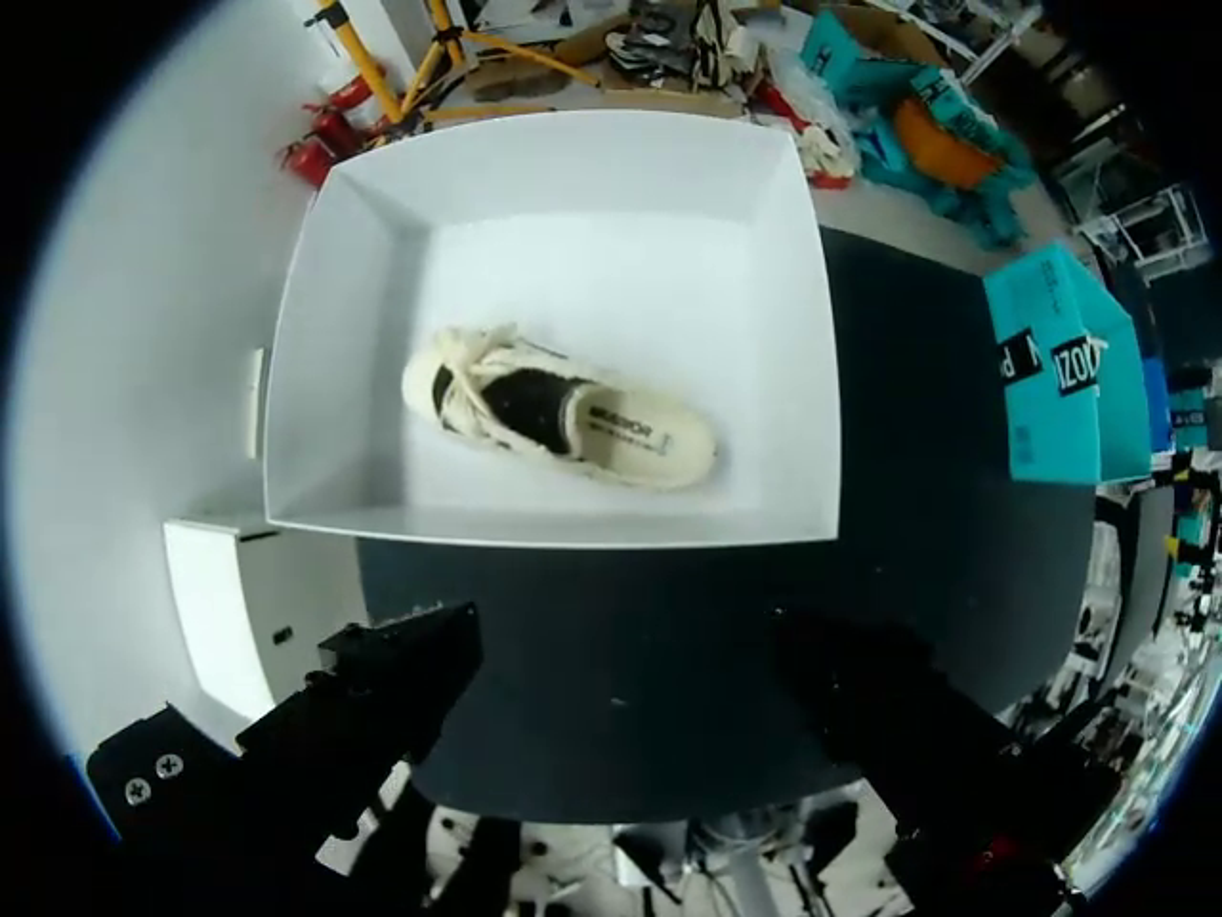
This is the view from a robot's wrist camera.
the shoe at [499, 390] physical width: 6.9 centimetres.
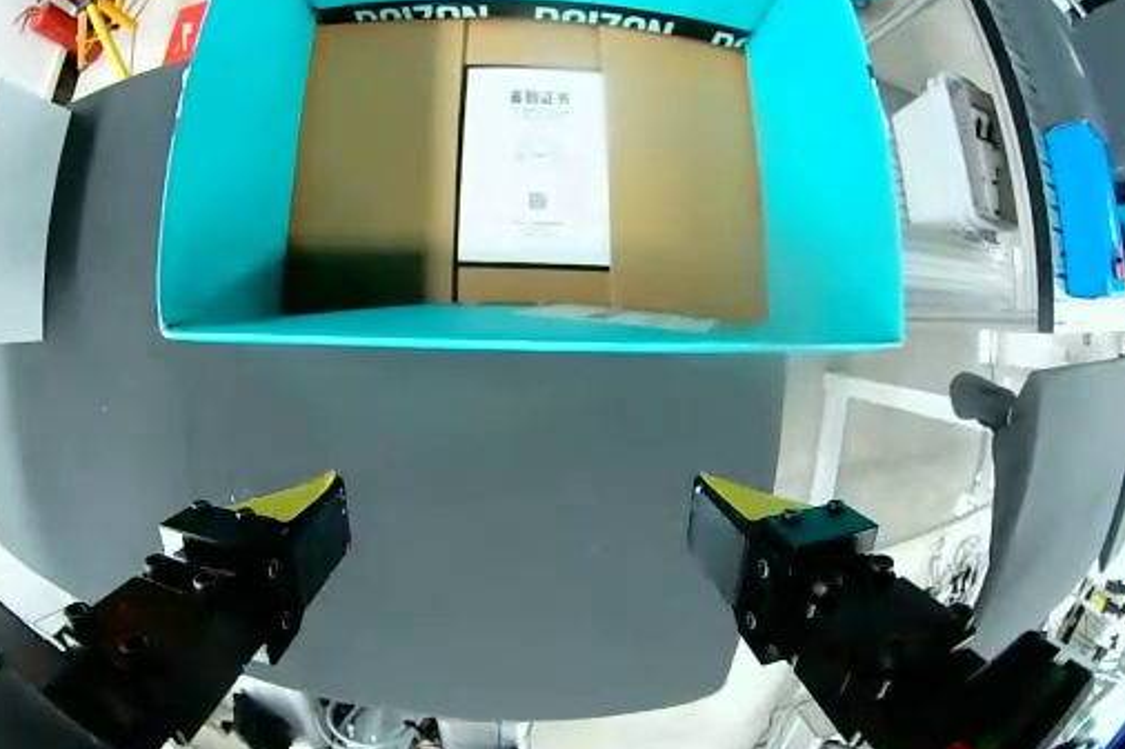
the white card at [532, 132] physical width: 11.3 centimetres.
